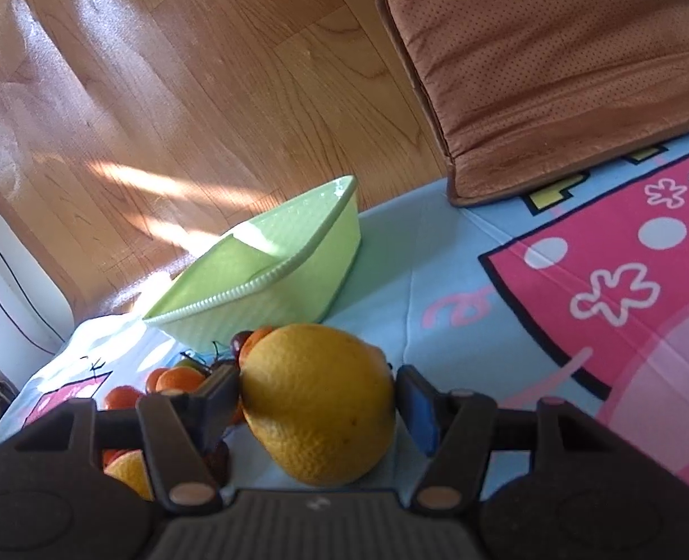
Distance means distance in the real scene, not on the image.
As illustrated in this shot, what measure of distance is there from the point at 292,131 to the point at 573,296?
14.17 inches

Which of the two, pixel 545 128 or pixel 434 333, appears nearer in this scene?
pixel 434 333

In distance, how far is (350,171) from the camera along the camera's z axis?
465 millimetres

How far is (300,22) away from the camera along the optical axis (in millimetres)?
361

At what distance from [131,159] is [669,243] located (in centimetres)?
56.4

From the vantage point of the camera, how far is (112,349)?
0.483m

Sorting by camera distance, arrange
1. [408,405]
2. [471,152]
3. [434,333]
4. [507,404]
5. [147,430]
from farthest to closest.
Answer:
[471,152] → [434,333] → [507,404] → [408,405] → [147,430]

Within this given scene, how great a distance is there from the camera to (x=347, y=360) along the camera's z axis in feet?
0.402

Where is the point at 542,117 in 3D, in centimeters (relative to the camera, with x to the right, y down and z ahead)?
(19.9, -15.8, 36.0)

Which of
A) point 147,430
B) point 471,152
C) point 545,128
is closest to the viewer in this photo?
point 147,430

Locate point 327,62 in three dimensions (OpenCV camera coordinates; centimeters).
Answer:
(-1.4, -22.5, 39.3)

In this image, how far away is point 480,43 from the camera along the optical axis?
343 mm

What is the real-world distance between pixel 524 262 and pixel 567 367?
8.4cm

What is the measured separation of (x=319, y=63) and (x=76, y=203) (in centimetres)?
42.8

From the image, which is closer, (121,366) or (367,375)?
(367,375)

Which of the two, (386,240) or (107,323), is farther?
(107,323)

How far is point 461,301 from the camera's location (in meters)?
0.224

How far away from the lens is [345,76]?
40.3 centimetres

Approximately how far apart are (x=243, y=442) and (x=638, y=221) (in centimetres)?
25.1

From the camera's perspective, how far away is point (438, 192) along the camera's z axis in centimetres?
38.4

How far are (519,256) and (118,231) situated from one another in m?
0.557

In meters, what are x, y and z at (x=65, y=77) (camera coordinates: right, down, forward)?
(-0.364, -0.271, 0.416)

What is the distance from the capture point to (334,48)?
1.254ft
